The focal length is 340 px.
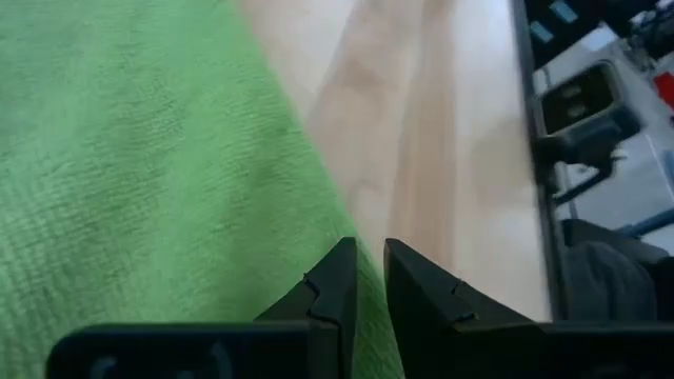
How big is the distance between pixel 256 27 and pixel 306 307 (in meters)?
0.118

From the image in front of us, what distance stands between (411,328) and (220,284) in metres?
0.050

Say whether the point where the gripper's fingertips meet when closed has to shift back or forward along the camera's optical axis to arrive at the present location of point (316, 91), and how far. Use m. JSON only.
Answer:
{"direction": "forward", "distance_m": 0.030}

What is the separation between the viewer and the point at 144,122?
3.88 inches

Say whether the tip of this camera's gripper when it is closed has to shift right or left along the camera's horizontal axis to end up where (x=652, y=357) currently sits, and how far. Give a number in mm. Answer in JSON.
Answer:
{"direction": "right", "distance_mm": 23}

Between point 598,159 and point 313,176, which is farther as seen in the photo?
point 598,159

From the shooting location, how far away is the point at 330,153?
13.0cm

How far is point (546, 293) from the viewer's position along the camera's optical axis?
0.540ft

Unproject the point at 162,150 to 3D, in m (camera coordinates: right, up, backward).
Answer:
(-0.051, 0.012, -0.098)

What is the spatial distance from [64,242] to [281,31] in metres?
0.111

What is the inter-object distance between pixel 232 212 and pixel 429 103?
124 mm

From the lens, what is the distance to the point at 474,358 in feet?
0.163

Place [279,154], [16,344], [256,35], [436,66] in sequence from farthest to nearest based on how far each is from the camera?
[436,66] → [256,35] → [279,154] → [16,344]

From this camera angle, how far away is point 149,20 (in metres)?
0.111

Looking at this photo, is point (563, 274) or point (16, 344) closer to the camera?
point (16, 344)

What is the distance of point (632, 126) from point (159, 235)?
0.763 feet

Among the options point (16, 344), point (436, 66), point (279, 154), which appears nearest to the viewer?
point (16, 344)

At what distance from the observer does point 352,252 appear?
0.094m

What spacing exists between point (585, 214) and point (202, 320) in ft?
8.082

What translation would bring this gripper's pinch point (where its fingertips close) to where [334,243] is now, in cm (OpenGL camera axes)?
(-1.2, 0.3, 0.0)

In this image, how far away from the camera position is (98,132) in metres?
0.091

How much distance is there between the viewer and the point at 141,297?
0.082m

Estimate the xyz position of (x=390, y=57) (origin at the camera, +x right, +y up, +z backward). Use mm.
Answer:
(26, 71, -179)

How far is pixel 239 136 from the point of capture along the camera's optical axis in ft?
0.361

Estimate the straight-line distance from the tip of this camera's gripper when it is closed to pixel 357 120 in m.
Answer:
0.061

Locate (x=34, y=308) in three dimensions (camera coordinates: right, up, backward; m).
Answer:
(-0.064, -0.025, -0.071)
